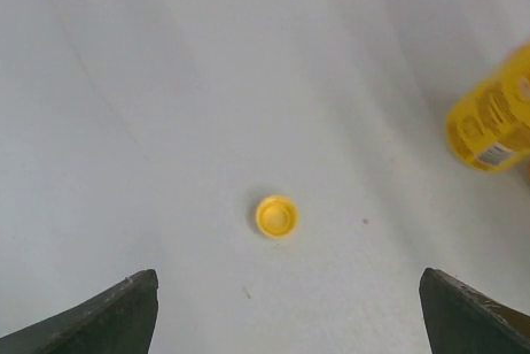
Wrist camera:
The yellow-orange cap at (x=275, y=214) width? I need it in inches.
Width-wise, the yellow-orange cap at (x=275, y=214) comes in at 1.2 in.

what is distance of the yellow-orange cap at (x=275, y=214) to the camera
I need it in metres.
The camera sees the yellow-orange cap at (x=275, y=214) at a depth of 0.325 m.

